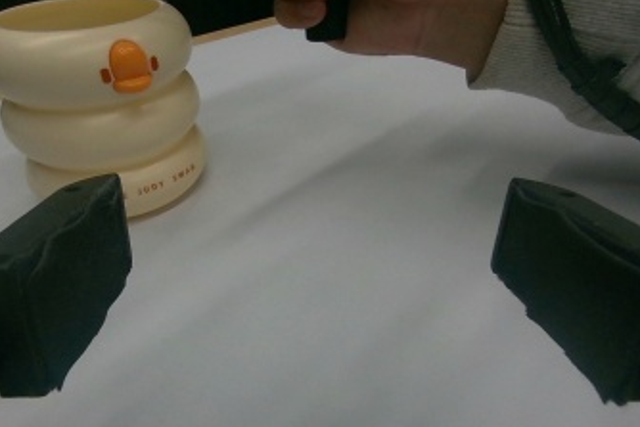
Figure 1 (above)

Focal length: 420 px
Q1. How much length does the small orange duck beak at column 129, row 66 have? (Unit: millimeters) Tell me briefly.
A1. Around 22 mm long.

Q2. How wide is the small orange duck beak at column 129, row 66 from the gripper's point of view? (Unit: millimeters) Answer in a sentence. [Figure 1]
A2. I'd put it at 15 mm.

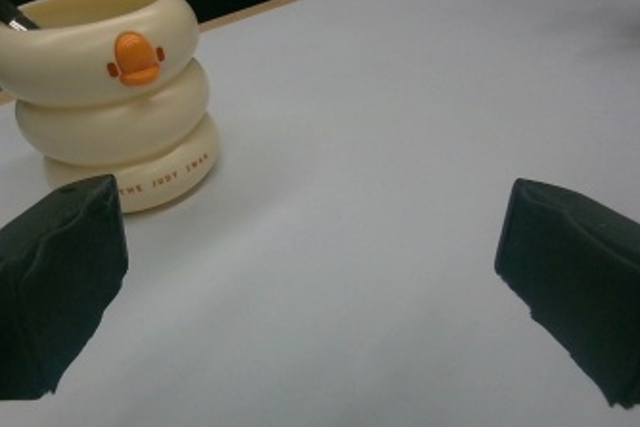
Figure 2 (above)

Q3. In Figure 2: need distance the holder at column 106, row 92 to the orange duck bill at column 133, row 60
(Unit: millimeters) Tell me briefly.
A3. Roughly 20 mm in a straight line.

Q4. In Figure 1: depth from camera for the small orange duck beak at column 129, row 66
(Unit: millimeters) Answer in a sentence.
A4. That's 180 mm.

